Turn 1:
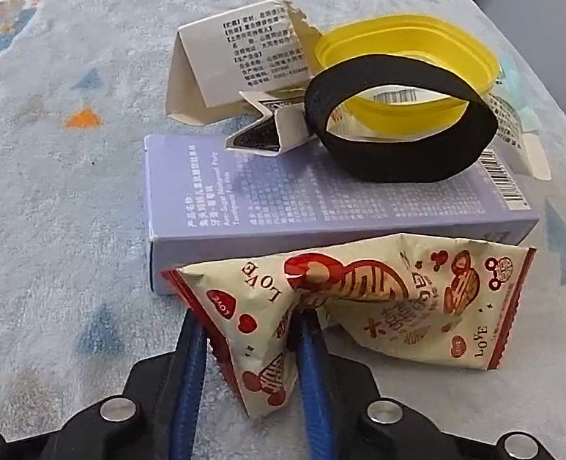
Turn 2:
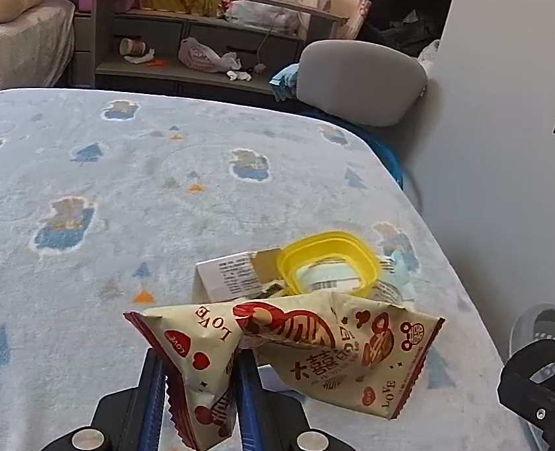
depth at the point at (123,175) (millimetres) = 417
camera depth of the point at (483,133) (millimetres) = 823
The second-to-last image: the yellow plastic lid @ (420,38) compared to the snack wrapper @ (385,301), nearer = snack wrapper
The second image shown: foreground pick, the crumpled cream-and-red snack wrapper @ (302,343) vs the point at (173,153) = crumpled cream-and-red snack wrapper @ (302,343)
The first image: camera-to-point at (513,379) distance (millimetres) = 151
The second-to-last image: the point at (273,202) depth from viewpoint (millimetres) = 133
